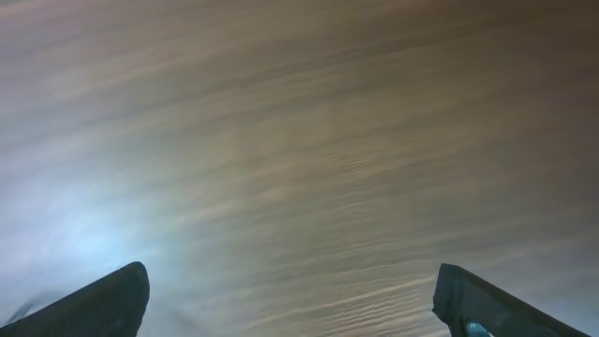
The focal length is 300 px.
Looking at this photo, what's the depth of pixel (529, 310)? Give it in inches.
about 2.6 in

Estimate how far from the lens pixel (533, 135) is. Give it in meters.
about 0.338 m

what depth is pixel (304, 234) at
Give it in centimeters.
about 33.3 cm

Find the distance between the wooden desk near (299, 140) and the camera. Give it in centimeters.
about 35.8 cm

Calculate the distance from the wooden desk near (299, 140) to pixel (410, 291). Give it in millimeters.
about 201 mm

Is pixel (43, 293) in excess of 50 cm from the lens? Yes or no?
no

